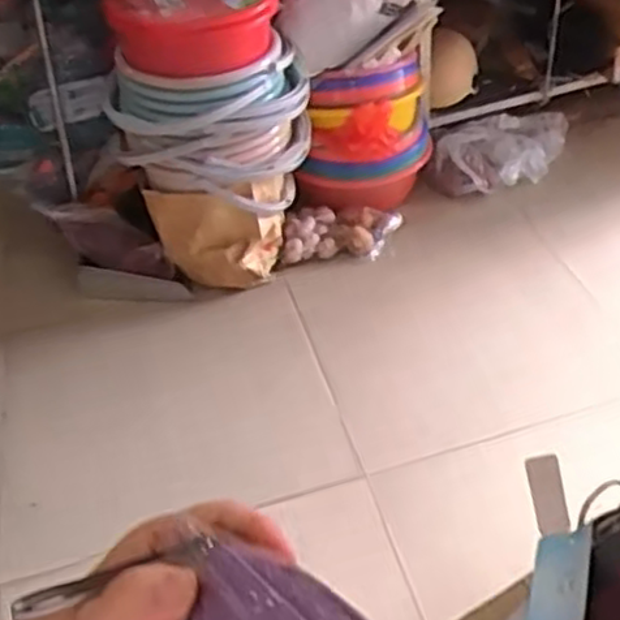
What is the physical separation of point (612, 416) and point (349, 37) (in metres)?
0.909

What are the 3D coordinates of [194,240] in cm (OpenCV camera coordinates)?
(-23.6, -14.5, 171.3)

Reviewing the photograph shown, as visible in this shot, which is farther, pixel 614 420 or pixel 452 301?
pixel 452 301

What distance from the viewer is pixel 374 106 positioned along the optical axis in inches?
69.77

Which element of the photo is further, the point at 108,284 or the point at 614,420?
the point at 108,284

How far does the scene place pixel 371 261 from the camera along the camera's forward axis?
1.840 m

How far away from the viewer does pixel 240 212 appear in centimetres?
165.8

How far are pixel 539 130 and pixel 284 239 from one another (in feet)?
2.476

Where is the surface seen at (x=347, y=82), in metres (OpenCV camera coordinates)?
(0.079, -0.490, 1.749)

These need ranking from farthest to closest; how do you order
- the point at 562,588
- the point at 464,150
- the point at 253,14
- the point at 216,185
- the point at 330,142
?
the point at 464,150
the point at 330,142
the point at 216,185
the point at 253,14
the point at 562,588

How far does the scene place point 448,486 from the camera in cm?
143.6

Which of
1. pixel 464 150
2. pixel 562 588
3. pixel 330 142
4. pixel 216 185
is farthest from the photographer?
pixel 464 150

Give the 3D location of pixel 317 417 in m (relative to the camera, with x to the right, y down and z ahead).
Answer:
(0.014, 0.193, 1.567)

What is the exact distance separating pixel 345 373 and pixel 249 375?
0.188m

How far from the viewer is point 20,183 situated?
1.755m

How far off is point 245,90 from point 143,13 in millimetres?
223

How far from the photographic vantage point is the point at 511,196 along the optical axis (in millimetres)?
1988

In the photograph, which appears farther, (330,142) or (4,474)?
(330,142)

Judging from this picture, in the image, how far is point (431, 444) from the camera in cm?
149.2

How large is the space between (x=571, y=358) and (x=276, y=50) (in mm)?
820

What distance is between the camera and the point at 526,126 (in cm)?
210.4

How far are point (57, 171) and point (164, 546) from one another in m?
1.505

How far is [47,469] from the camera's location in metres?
1.632
